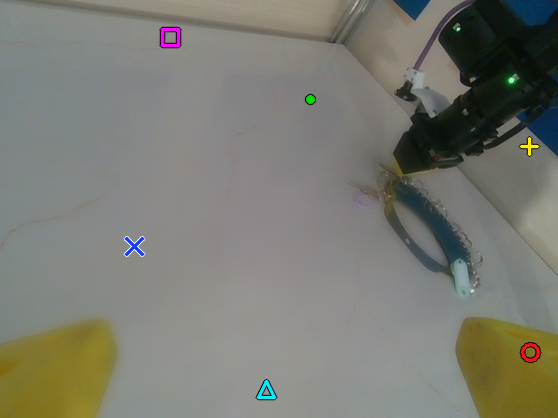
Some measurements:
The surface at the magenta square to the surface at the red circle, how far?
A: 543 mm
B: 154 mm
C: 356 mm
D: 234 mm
A
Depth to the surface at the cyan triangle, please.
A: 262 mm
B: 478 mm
A
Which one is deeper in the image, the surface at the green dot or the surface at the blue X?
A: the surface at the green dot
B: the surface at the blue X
A
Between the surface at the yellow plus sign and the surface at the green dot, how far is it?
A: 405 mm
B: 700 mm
A
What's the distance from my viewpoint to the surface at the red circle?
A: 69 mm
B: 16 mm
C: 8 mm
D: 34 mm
A
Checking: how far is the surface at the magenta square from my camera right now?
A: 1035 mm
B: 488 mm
B
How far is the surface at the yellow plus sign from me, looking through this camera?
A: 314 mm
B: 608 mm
B
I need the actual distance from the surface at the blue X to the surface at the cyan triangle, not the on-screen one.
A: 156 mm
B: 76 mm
A
